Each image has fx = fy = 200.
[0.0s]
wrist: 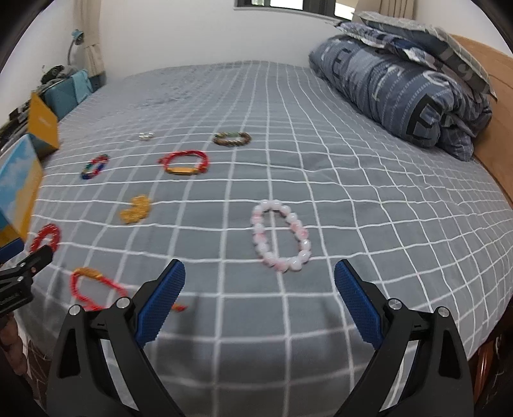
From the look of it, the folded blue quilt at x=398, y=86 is 351 mm from the camera.
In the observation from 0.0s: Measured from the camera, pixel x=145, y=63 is 851 mm away.
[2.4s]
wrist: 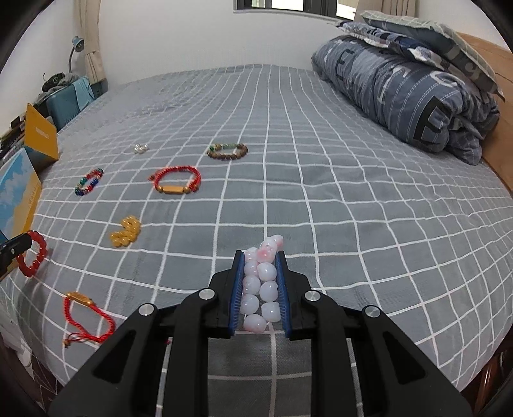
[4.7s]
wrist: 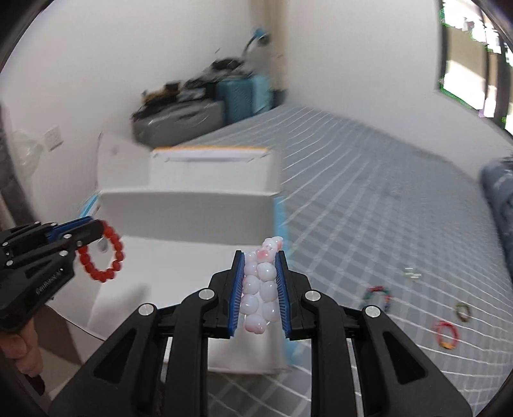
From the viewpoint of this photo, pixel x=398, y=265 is 336 mm away.
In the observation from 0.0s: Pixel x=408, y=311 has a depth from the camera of 57 mm.
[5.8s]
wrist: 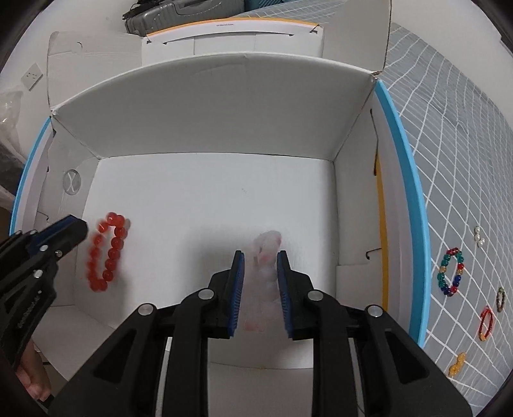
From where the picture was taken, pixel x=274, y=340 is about 151 mm away.
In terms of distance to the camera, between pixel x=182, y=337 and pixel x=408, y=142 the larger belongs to pixel x=408, y=142.
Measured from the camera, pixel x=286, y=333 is 153 mm away.
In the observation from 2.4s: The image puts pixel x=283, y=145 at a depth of 326 mm.
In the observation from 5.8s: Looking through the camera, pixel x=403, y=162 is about 80 mm away.
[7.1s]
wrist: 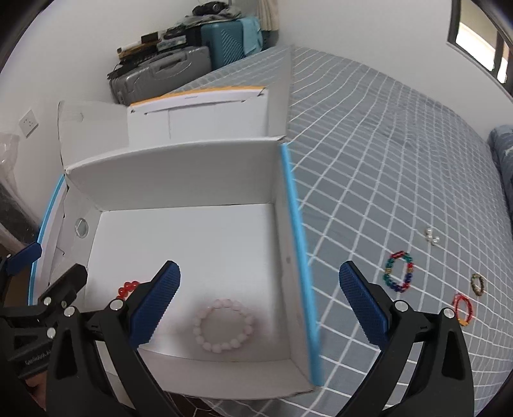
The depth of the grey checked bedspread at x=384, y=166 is 379 mm.
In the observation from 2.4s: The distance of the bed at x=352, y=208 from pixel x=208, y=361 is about 215 mm.
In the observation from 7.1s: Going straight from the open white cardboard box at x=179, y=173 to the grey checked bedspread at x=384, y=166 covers 414 mm.
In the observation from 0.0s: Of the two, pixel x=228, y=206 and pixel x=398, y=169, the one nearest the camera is pixel x=228, y=206.
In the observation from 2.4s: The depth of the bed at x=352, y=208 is 220 mm.
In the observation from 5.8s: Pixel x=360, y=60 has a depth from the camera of 121 mm.
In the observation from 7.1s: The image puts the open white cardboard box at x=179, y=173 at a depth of 231 mm.
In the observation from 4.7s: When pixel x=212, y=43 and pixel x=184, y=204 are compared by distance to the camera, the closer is pixel x=184, y=204.
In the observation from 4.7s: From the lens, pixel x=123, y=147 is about 351 mm away.
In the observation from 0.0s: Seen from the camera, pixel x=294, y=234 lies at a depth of 194 mm.
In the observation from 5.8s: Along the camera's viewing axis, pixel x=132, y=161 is 210 mm out.
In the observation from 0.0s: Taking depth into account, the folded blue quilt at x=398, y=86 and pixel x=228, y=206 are 525 mm apart.
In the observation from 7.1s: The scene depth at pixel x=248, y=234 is 271 mm.
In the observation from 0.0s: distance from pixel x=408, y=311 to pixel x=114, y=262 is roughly 222 mm
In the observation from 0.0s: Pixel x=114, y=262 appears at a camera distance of 148 mm.
